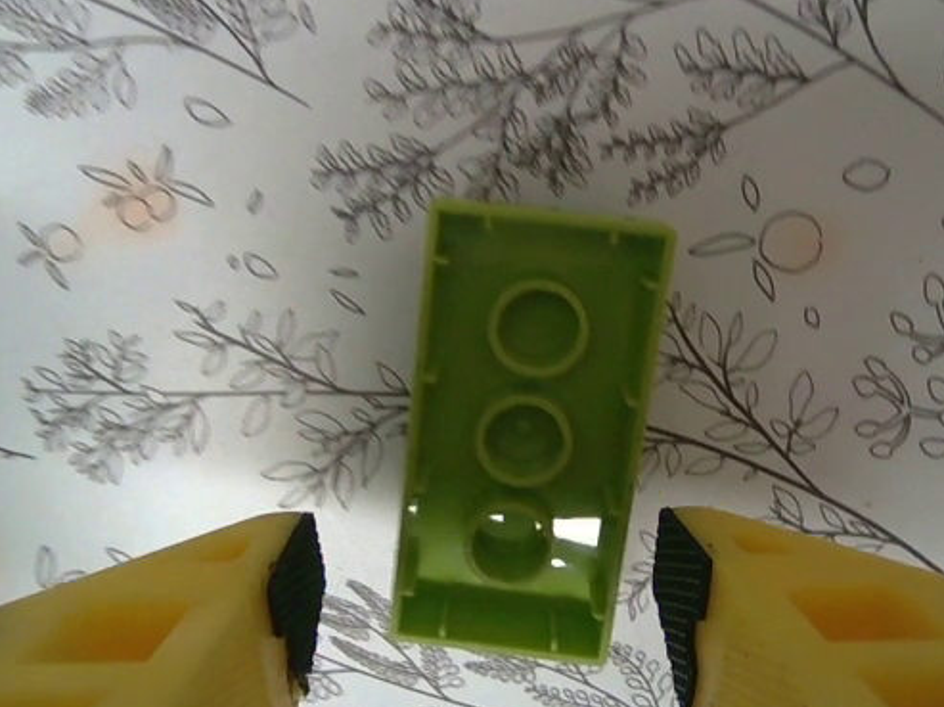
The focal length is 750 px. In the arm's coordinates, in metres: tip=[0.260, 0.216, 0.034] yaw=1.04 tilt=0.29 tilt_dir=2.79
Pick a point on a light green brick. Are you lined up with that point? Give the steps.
Light green brick: at (525, 424)
Spot straight below the gripper: (490, 535)
Gap right in the image ≈ 0.005 m
Gap up in the image ≈ 0.015 m
Image right, in the arm's axes = (cos(yaw), sin(yaw)) = (cos(1.04), sin(1.04)) = (0.506, 0.862)
Image up, in the arm's axes = (-sin(yaw), cos(yaw)) = (-0.862, 0.506)
Move = gap right × image right + gap up × image up = 0.005 × (0.506, 0.862) + 0.015 × (-0.862, 0.506) = (-0.010, 0.012) m
Target = tip + move = (0.260, 0.216) + (-0.010, 0.012) = (0.250, 0.228) m
Distance to move = √((-0.010)² + 0.012²) = 0.016 m
Lined up (within 0.02 m)? 0.016 < 0.02, so yes
